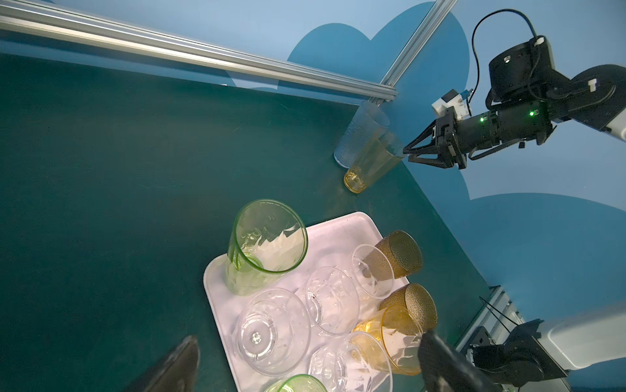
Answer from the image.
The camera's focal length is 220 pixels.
The lateral move that lines the hand up with the tray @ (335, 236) is 2 inches right.
Only counting the approach direction, the tray is forward of the fingertip plane by 13 inches.
